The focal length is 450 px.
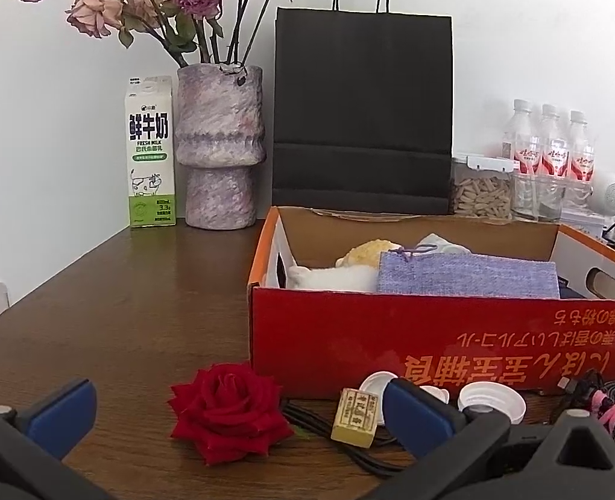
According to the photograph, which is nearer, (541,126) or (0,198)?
(541,126)

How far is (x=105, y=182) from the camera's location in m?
0.750

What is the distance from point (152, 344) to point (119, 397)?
7.3cm

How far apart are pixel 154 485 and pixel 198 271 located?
1.025 ft

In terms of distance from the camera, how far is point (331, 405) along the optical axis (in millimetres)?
254

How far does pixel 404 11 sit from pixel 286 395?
66.3 centimetres

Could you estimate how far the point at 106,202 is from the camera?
76.0 cm

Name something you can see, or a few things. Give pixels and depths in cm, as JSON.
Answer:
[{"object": "table", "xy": [135, 314], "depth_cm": 36.7}, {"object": "small yellowish block", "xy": [357, 414], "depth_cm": 22.1}]

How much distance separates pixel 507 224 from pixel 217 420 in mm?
389

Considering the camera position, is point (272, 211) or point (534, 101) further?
point (534, 101)

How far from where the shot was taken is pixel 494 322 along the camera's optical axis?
0.242m

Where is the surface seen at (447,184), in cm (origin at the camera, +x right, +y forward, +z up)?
(20.5, 62.9, 9.5)

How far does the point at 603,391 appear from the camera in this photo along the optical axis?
23.0cm

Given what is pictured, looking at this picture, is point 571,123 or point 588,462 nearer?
point 588,462

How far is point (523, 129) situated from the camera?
2.232 feet

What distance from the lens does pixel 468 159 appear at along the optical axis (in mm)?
618

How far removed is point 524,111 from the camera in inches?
26.46

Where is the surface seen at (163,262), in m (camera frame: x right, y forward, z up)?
(-0.166, 0.505, -0.014)
